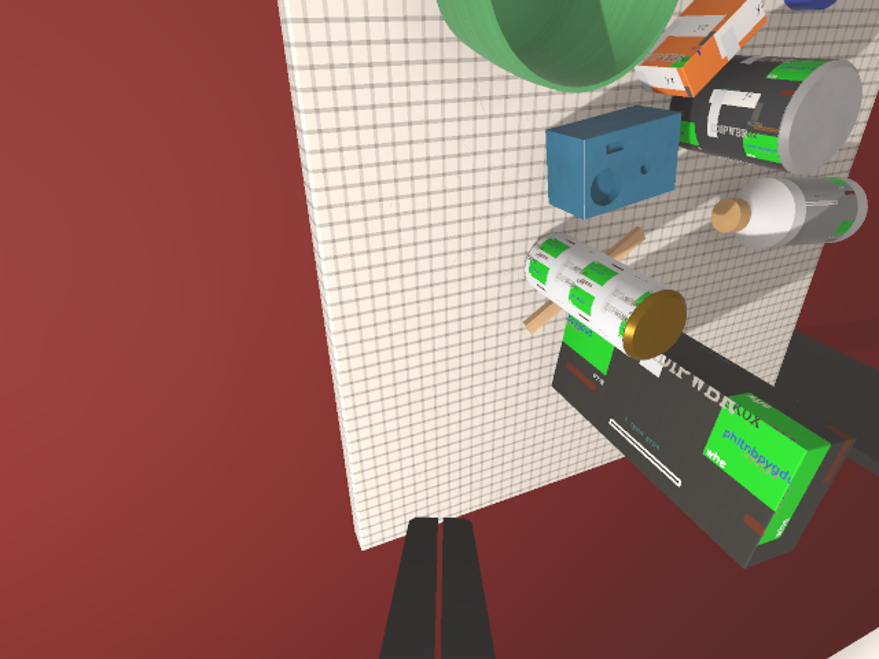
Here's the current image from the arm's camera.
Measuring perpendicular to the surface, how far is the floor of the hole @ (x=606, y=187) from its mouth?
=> 1.0 cm
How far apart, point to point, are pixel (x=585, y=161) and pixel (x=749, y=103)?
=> 12.0 cm
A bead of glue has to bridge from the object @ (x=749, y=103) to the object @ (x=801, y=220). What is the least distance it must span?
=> 4.4 cm
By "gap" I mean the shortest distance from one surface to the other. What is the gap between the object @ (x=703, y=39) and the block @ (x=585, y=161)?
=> 1.1 cm
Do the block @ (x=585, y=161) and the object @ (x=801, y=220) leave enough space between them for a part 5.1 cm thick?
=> yes
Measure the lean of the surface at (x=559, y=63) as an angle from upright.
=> 10 degrees
